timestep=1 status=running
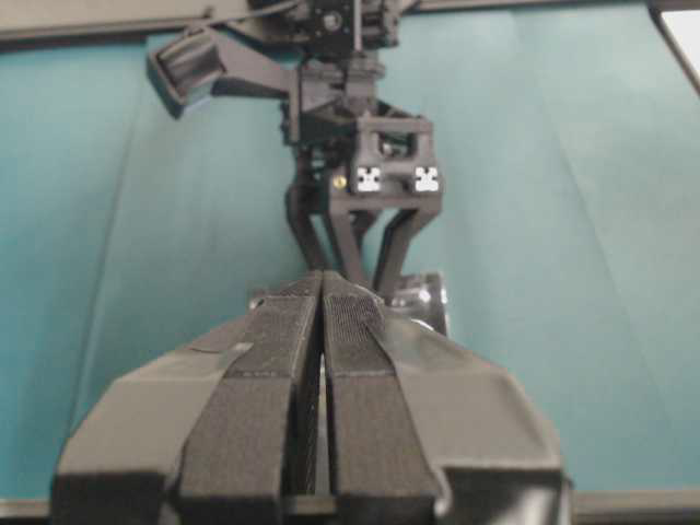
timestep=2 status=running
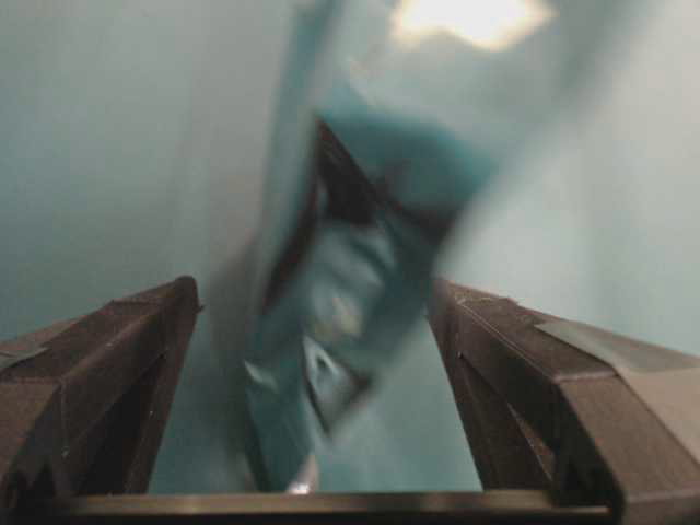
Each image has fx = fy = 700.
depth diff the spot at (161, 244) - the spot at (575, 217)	-3.5 centimeters
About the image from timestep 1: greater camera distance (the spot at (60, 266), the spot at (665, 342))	The spot at (60, 266)
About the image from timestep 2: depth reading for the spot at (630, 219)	21.8 centimeters
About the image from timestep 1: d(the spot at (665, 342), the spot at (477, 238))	12.2 centimeters
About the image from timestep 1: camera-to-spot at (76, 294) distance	44.0 centimeters
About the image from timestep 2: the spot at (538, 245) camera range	21.1 centimeters
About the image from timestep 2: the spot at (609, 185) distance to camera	22.3 centimeters
